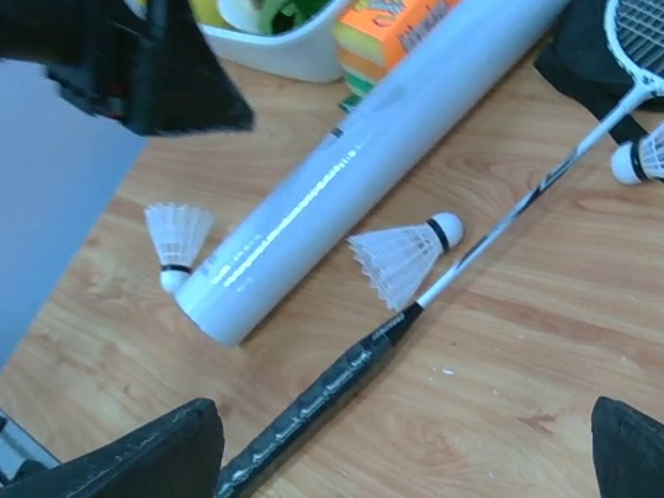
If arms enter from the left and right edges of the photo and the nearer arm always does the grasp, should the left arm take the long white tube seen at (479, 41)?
no
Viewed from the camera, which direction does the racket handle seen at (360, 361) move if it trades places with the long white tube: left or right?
right
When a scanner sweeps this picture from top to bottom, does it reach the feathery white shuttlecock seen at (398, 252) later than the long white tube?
yes
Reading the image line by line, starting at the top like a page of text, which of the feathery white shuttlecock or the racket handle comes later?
the racket handle
